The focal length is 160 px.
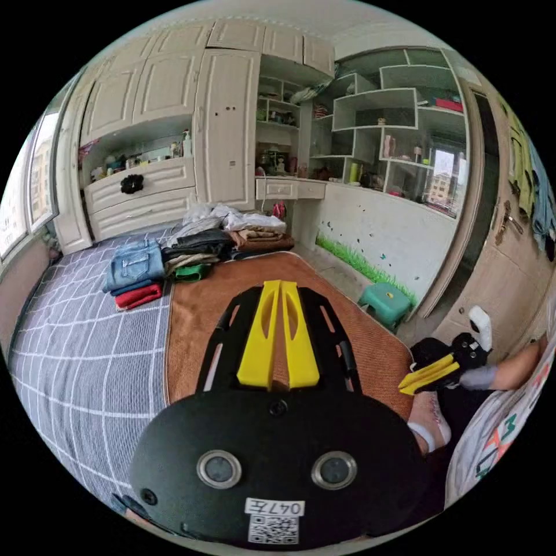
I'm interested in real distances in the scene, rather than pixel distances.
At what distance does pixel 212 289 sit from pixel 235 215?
1.829 ft

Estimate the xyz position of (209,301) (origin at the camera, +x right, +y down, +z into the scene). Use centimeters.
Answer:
(-29.9, 8.0, 65.3)

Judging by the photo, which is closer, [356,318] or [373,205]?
[356,318]

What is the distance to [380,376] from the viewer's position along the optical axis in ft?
1.297

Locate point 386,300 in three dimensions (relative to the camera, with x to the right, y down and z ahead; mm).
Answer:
(812, 135, 1078)

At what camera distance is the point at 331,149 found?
2.065 meters

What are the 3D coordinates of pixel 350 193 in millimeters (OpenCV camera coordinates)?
(820, -1031, 1632)

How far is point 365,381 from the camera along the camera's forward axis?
15.27 inches

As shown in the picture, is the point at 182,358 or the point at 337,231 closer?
the point at 182,358

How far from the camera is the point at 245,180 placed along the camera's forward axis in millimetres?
1425

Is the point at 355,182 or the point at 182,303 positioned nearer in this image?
the point at 182,303

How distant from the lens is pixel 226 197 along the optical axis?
1438 mm

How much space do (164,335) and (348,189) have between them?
6.910ft

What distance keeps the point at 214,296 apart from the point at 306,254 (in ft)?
6.258

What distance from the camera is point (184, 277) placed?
0.735m

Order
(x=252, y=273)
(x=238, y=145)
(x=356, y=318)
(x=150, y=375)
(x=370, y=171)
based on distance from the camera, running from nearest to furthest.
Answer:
1. (x=150, y=375)
2. (x=356, y=318)
3. (x=252, y=273)
4. (x=238, y=145)
5. (x=370, y=171)

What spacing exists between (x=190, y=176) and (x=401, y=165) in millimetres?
1980

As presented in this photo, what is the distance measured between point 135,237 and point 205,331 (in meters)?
1.427

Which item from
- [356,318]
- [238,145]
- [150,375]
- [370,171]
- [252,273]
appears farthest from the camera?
[370,171]

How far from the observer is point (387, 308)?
1.014 m

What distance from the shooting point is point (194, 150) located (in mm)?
1045

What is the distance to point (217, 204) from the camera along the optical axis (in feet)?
4.592

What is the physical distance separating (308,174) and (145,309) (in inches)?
101.08
